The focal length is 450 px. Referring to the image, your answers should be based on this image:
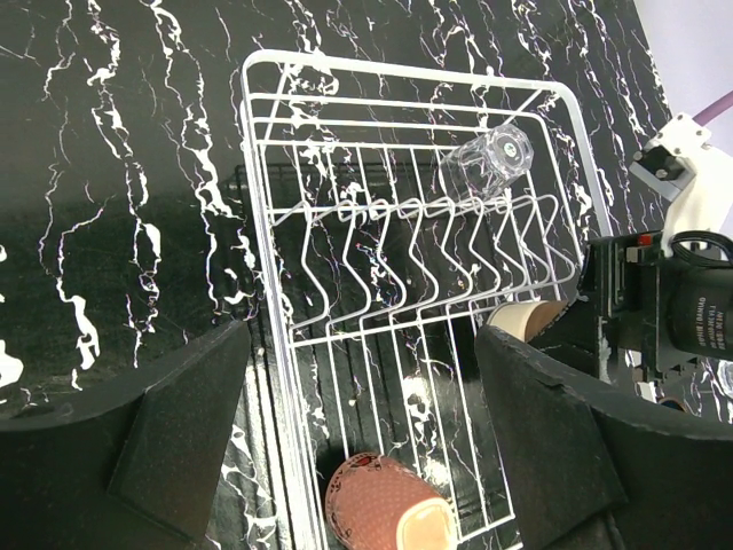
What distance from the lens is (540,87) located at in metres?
0.40

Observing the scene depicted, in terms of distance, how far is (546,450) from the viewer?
0.309ft

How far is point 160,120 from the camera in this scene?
36.6cm

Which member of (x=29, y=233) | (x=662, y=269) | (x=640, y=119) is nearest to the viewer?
(x=662, y=269)

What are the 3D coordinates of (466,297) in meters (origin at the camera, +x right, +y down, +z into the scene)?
(0.093, 0.017, 0.422)

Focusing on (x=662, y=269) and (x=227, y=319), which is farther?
(x=227, y=319)

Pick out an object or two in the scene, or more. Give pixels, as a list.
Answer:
- rack glass (487,160)

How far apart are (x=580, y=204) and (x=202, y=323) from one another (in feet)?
1.53

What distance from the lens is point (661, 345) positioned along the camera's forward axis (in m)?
0.27

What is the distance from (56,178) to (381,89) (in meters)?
0.31

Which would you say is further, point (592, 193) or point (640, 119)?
point (640, 119)

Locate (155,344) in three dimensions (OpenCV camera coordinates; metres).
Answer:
(-0.159, 0.049, 0.332)

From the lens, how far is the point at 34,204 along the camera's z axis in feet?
1.04

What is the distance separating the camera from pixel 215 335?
12.8cm

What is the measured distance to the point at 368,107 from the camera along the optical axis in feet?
1.49

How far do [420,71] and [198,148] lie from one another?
7.56 inches

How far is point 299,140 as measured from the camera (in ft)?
1.36

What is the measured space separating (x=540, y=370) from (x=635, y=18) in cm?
83.1
